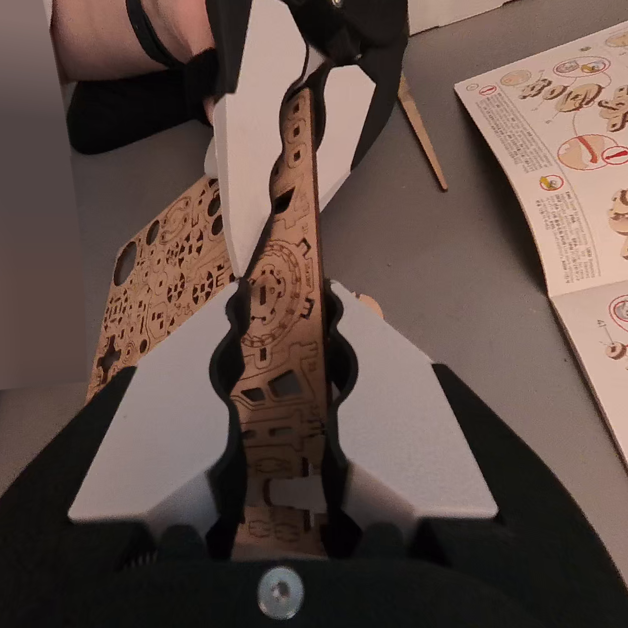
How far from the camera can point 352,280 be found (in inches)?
8.38

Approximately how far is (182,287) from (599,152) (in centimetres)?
20.2

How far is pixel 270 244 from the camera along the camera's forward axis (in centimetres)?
15.3

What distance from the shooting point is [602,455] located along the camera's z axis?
15.4cm

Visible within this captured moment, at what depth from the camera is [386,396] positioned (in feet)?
0.28

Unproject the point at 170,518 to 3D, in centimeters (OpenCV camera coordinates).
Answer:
(-2.4, 3.4, 6.3)

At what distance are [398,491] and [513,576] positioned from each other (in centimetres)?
1.8

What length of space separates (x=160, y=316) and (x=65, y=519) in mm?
151

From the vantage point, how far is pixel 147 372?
0.09 meters

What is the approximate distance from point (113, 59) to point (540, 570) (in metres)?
0.39

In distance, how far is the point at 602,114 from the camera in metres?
0.20

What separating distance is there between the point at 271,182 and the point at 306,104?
38 mm

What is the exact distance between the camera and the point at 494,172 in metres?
0.22

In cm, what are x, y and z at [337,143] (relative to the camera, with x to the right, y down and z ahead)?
(0.9, -7.2, 16.8)

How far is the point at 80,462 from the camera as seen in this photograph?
0.223 ft

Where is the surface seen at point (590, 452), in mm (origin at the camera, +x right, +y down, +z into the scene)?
(103, 52, 155)

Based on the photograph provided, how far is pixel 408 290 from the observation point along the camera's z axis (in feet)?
0.66

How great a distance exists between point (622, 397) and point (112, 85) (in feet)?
1.35
